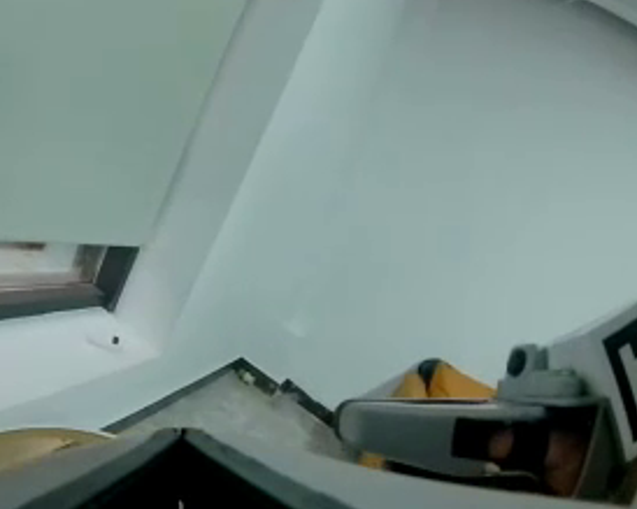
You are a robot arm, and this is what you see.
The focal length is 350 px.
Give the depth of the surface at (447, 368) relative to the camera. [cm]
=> 175.8 cm.
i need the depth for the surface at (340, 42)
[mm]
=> 1172 mm.
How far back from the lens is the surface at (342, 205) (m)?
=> 1.946 m.
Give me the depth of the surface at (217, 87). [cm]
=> 97.1 cm.
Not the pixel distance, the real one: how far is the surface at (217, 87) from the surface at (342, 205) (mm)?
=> 1084 mm.
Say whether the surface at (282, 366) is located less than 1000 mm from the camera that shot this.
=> No.
